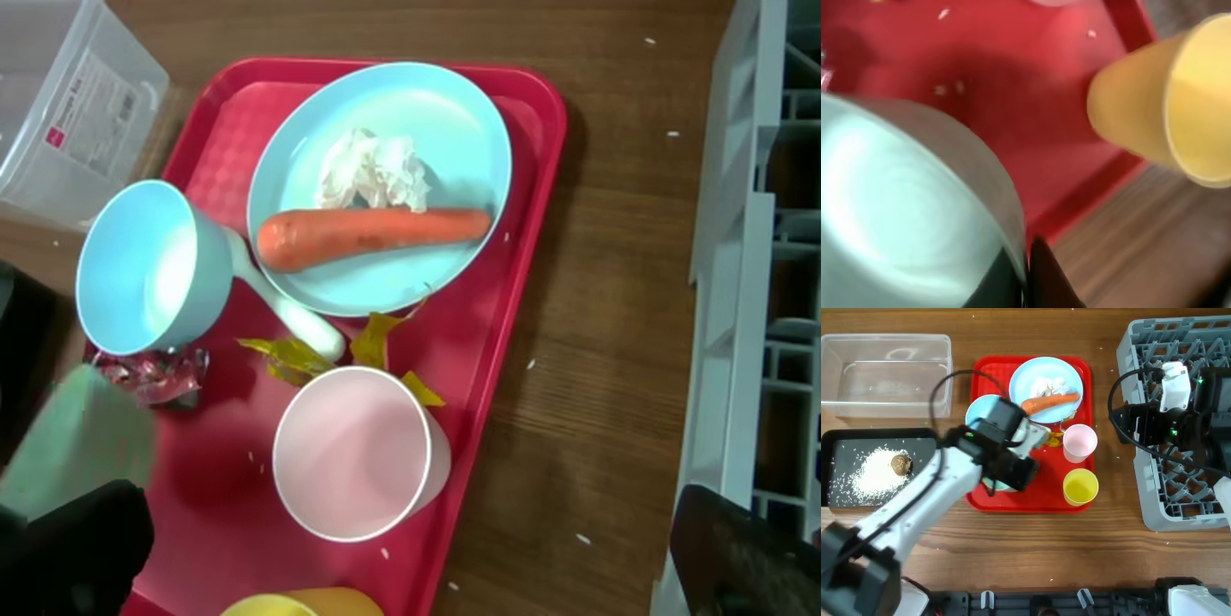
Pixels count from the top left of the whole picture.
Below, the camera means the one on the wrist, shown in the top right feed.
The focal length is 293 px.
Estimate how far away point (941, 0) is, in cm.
16.4
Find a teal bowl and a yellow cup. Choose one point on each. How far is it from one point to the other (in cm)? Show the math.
Teal bowl: at (875, 208), depth: about 10.5 cm
Yellow cup: at (1208, 101), depth: about 16.4 cm
Offset across the image: about 16.5 cm
Depth offset = 16.4 - 10.5 = 5.9 cm
Total distance = sqrt(offset across the image^2 + depth offset^2) = sqrt(16.5^2 + 5.9^2) = 17.5 cm
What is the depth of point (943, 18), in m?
0.166
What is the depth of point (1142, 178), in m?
0.230
